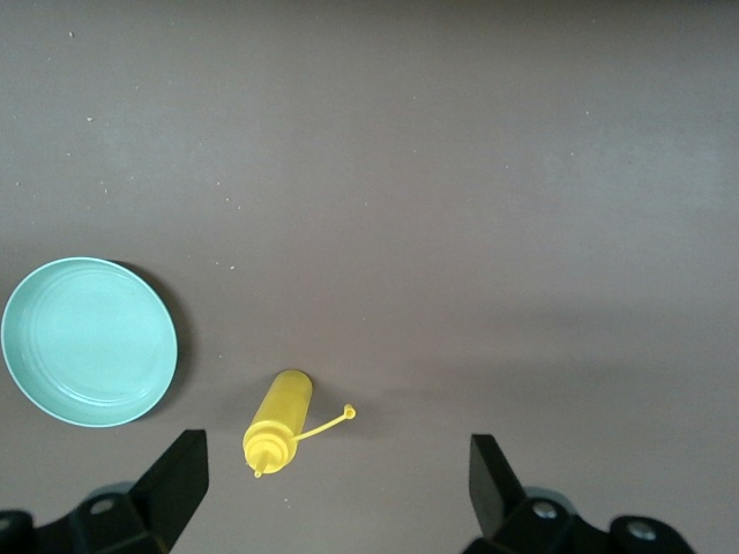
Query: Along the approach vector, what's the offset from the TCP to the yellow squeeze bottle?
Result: 20.6 centimetres
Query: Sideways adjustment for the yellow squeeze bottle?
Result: left by 7.2 centimetres
